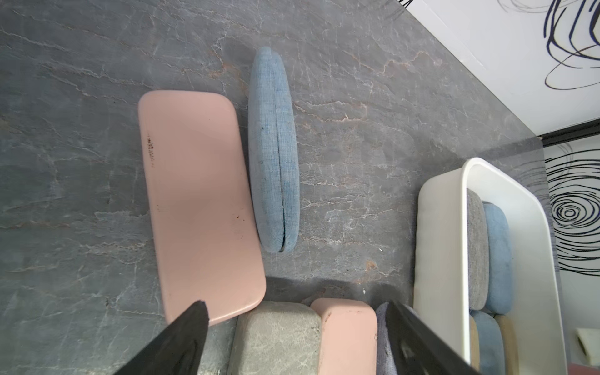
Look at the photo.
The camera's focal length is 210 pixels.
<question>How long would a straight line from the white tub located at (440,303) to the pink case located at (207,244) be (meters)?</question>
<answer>0.246 meters</answer>
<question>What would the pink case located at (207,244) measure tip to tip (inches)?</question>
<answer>Approximately 6.4 inches.</answer>
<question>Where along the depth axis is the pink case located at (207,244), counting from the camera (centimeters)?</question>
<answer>It's roughly 15.1 centimeters from the lens.</answer>
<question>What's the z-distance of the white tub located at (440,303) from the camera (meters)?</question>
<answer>Depth: 0.227 meters.</answer>
